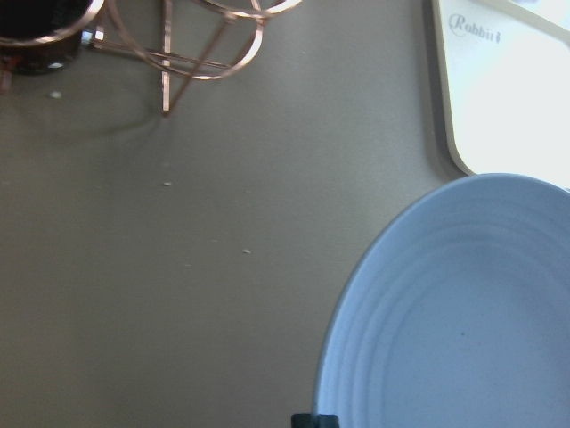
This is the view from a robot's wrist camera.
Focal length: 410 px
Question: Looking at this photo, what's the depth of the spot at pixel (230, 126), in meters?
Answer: 0.294 meters

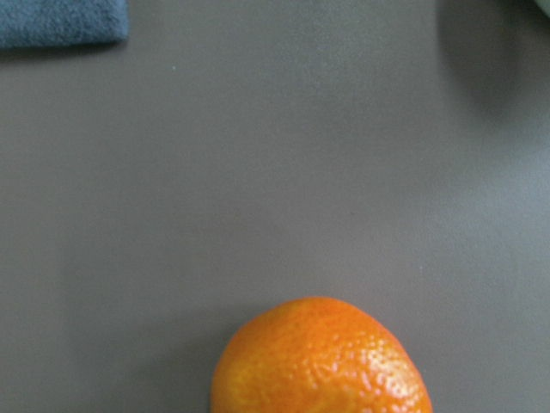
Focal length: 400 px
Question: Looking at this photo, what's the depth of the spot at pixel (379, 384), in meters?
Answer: 0.111 meters

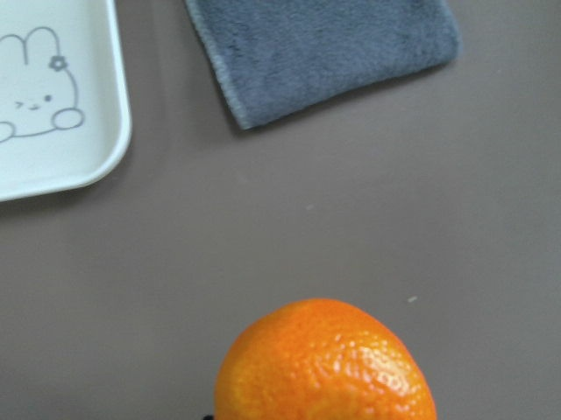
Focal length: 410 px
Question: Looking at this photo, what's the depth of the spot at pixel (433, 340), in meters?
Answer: 0.204 meters

